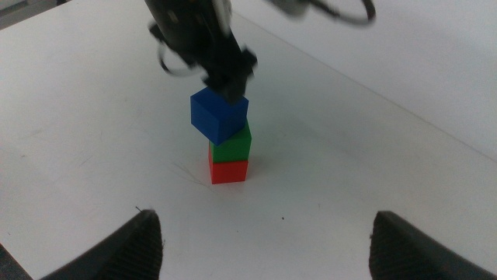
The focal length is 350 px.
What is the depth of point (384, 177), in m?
0.565
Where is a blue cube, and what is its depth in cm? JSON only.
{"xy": [218, 117], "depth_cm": 41.0}
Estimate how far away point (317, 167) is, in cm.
55.9
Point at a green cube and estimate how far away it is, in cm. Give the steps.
Location: (231, 151)
Edges: (211, 148), (251, 140)
Size in pixels = sqrt((251 - 211)^2 + (148 - 140)^2) = 41 px
True size ≈ 5.4 cm
Depth = focal length * true size / size in pixels = 350 * 5.4 / 41 = 46.1 cm
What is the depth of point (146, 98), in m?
0.601
